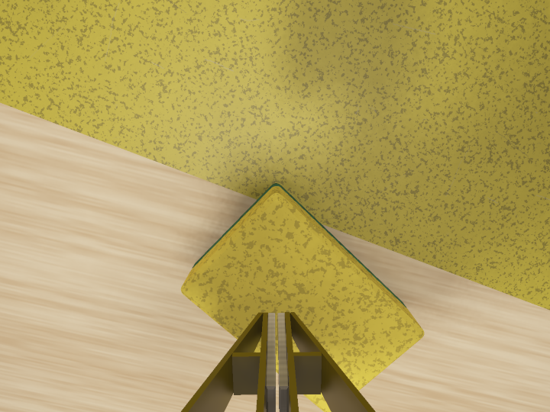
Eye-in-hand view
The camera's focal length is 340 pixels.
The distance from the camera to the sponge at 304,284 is 13.3 centimetres.
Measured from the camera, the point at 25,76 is 14.0 centimetres away.
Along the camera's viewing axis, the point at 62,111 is 14.3 centimetres out.
